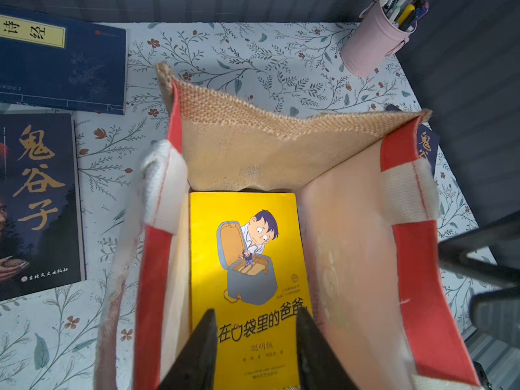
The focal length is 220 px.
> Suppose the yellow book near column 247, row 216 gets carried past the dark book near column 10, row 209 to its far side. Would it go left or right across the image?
Left.
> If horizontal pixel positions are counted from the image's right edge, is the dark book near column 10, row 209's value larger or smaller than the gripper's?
Larger.
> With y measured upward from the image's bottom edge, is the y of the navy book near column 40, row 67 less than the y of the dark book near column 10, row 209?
No.
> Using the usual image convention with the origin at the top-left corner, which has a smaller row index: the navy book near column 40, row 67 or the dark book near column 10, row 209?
The navy book.
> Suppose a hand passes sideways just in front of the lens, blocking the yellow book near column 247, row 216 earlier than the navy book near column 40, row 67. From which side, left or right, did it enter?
Right.
